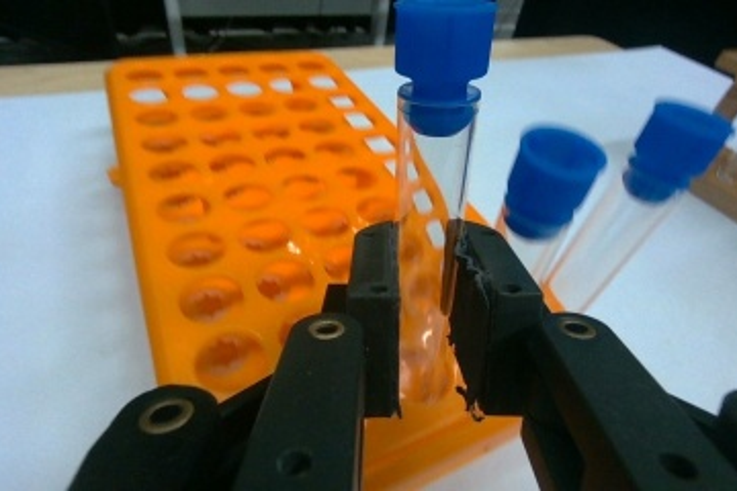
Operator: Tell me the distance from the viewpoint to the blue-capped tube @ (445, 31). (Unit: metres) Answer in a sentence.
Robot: Measured from the camera, the blue-capped tube @ (445, 31) is 0.06 metres away.
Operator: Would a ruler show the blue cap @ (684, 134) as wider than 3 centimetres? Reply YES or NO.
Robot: NO
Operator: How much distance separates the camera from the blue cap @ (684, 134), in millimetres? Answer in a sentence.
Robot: Along the camera's viewing axis, the blue cap @ (684, 134) is 91 millimetres out.
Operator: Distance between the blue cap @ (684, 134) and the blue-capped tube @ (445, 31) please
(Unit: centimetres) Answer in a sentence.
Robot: The vector from the blue cap @ (684, 134) to the blue-capped tube @ (445, 31) has a length of 6 centimetres.
